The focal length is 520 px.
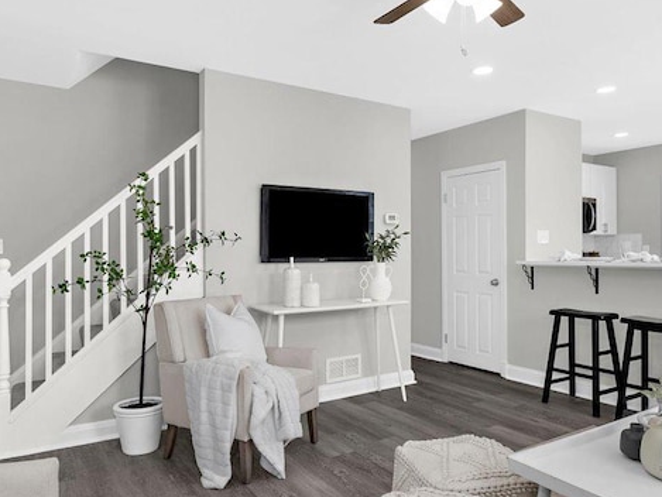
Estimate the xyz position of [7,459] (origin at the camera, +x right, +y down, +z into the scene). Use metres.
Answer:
(-1.87, 1.22, 2.97)

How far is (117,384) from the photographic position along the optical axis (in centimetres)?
343

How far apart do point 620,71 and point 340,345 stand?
3.01m

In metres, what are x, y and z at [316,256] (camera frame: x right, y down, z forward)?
(-0.11, 0.07, 4.18)

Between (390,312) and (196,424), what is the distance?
2.03 metres

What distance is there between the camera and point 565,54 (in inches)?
139

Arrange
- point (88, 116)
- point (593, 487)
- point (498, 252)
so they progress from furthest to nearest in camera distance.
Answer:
1. point (498, 252)
2. point (88, 116)
3. point (593, 487)

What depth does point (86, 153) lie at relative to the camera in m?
4.23

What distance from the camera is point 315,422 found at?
3235 mm

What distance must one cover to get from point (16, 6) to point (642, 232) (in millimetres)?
7119

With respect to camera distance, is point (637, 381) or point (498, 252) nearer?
point (637, 381)

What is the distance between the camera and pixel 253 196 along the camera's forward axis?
390 centimetres

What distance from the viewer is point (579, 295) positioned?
438cm

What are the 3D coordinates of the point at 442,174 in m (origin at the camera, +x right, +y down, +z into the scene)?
(1.23, -0.81, 5.72)

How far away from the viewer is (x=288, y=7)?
113 inches

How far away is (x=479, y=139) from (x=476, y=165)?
28cm

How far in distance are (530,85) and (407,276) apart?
187 centimetres

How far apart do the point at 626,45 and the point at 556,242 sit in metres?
2.13

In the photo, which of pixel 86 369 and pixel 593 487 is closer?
pixel 593 487

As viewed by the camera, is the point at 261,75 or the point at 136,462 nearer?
the point at 136,462

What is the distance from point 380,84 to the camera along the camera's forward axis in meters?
4.11

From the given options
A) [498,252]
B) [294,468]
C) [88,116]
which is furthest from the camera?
[498,252]

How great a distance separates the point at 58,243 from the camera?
3236 mm
